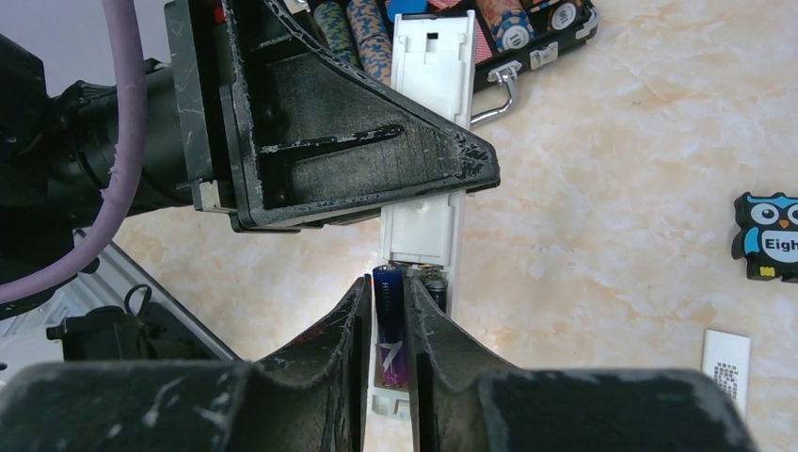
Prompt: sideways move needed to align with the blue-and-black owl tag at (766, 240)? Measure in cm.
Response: Taken left-right from the claw, the blue-and-black owl tag at (766, 240) is located 29.2 centimetres right.

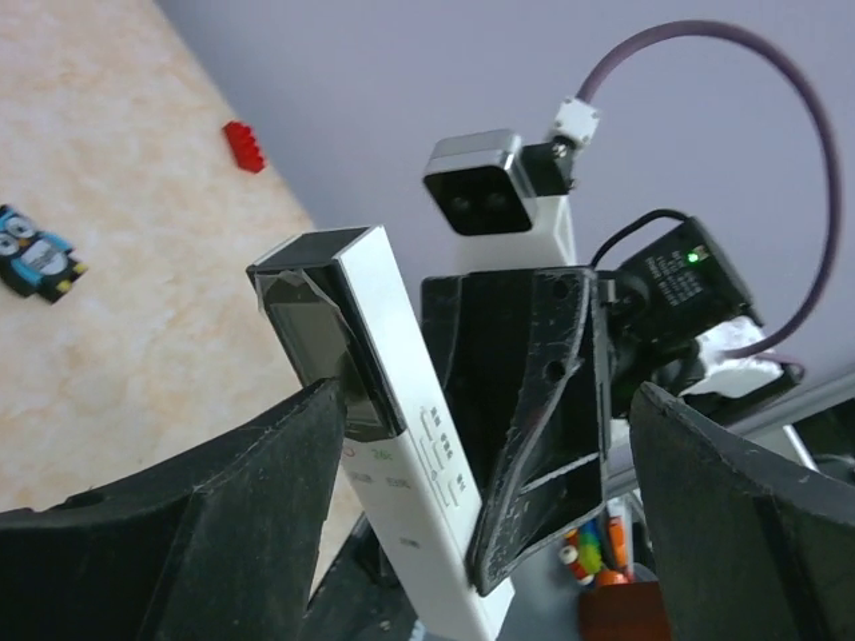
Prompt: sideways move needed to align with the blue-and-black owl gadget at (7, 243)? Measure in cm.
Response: Taken left-right from the claw, the blue-and-black owl gadget at (7, 243) is located 34.5 centimetres left.

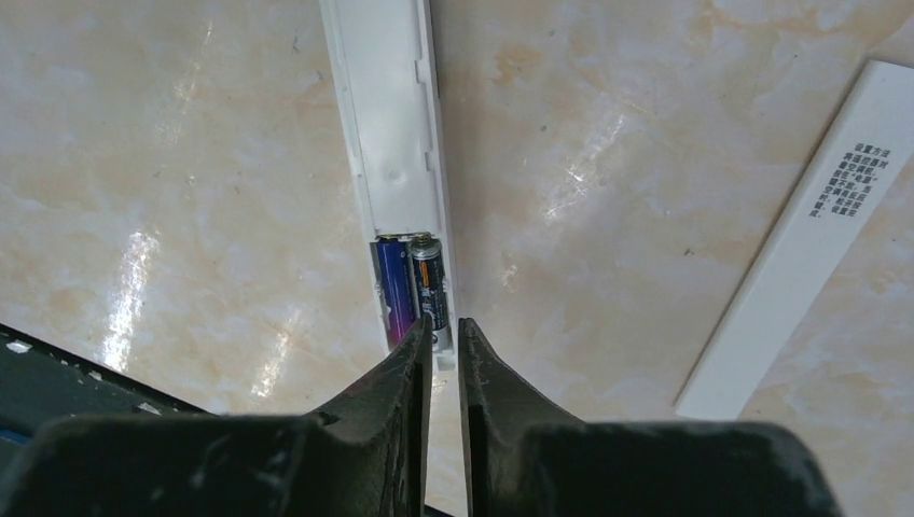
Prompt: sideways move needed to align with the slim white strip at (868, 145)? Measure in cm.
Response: Taken left-right from the claw, the slim white strip at (868, 145) is located 14.3 centimetres right.

